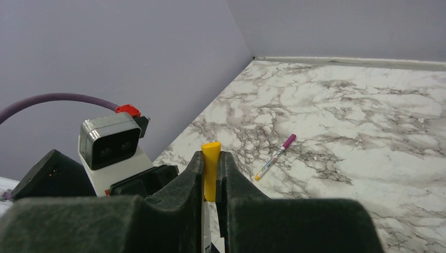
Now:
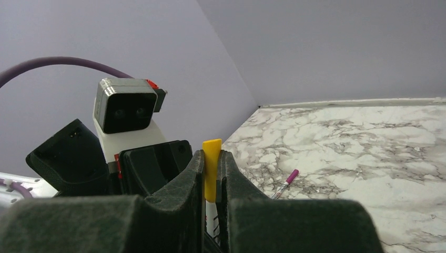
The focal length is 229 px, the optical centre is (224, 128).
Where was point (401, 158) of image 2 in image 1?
[403, 130]
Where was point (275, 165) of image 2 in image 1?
[272, 127]
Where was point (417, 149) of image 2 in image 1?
[421, 121]
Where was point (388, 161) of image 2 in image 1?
[389, 131]
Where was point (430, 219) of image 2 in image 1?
[425, 194]
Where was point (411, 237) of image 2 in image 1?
[404, 211]
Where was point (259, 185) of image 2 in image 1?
[254, 148]
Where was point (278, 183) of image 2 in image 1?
[274, 147]
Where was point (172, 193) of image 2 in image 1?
on the gripper
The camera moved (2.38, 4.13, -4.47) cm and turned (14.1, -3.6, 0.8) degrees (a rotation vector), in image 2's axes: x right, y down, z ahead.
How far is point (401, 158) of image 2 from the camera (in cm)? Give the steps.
Same point in image 1: (403, 130)
Lens distortion: small
Corrected for the turn = (403, 130) rotated by (-14.1, 3.6, -0.8) degrees = (434, 187)
Parallax in x = 434 - 401 = 33 px
Pixels from centre = 434 - 224 = 210 px
Depth = (focal length * move right - pixels from centre * move ahead) / parallax = (229 * 2.38 - 210 * (-4.47)) / 33 = (545.02 - (-938.7)) / 33 = 1483.72 / 33 = 45.0 cm
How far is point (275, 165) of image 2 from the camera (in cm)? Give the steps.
Same point in image 1: (272, 127)
Lens distortion: small
Corrected for the turn = (272, 127) rotated by (-14.1, 3.6, -0.8) degrees = (289, 184)
Parallax in y = 184 - 165 = 19 px
Pixels from centre = 184 - 128 = 56 px
Depth = (focal length * move down - pixels from centre * move ahead) / parallax = (229 * 4.13 - 56 * (-4.47)) / 19 = (945.77 - (-250.32)) / 19 = 1196.09 / 19 = 63.0 cm
